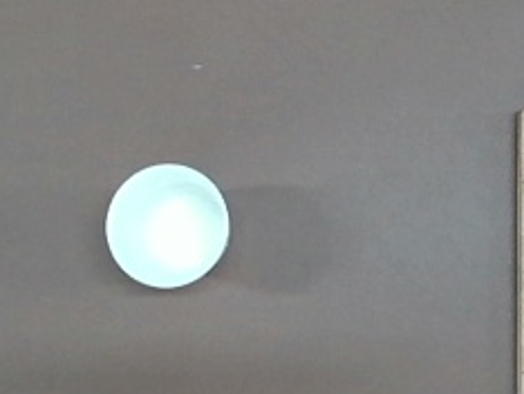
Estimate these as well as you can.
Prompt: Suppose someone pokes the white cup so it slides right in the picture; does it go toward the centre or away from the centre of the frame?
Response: toward the centre

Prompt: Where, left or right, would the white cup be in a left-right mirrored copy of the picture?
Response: right

